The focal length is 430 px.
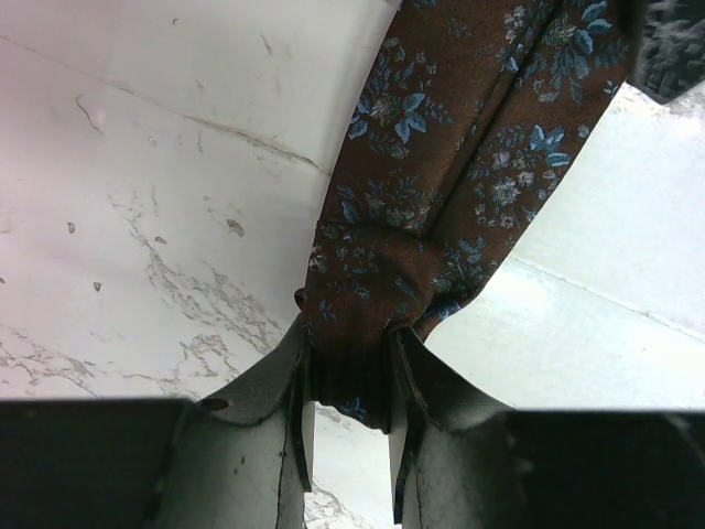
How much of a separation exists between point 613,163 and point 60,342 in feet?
0.687

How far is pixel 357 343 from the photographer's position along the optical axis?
0.116 meters

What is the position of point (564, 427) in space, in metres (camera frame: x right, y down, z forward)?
(0.016, 0.013, 0.034)

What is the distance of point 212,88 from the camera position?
130 mm

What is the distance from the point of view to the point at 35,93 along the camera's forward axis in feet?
0.439

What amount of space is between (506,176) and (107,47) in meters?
0.124

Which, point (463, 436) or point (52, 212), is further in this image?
point (52, 212)

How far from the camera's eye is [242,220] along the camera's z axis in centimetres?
14.6

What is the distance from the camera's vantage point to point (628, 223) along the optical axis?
0.458 feet

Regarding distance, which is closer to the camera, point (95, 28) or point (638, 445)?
point (638, 445)

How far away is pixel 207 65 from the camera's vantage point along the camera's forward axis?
128 mm

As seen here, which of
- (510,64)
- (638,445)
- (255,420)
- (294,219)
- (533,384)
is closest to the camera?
(638,445)

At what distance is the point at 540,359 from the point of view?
6.35 inches

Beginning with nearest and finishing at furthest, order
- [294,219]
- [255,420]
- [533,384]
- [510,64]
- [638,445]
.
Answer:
[638,445] < [255,420] < [510,64] < [294,219] < [533,384]

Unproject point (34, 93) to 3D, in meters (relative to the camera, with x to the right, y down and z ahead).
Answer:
(-0.101, -0.054, 0.134)

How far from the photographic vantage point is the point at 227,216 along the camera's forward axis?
0.146m

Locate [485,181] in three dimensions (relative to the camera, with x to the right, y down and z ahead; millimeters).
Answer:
(37, -25, 126)

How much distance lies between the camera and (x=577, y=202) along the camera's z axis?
0.452 feet

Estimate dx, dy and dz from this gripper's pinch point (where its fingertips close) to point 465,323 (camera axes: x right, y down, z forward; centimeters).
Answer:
(4.0, 0.2, 0.7)

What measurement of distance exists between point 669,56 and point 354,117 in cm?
7.5

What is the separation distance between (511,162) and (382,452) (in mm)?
128

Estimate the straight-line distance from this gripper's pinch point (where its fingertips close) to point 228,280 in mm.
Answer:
47

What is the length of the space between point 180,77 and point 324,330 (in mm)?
87

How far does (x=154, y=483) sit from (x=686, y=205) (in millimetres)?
162

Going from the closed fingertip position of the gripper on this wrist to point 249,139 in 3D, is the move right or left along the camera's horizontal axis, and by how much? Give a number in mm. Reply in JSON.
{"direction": "left", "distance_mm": 33}

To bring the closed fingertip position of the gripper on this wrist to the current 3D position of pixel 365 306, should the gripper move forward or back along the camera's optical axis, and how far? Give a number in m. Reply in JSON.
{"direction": "back", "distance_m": 0.034}

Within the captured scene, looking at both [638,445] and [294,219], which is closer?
[638,445]
